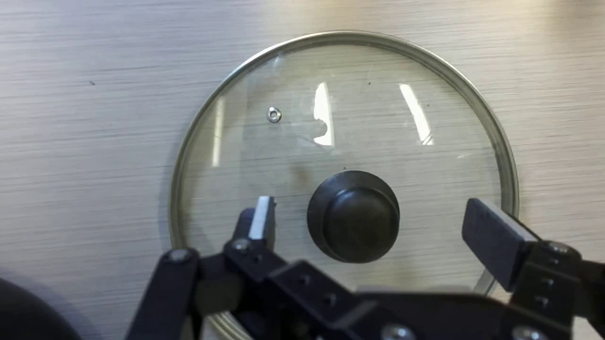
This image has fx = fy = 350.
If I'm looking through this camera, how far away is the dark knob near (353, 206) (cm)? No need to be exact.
The depth is 22 cm.
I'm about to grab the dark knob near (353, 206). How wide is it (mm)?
Maybe 60 mm.
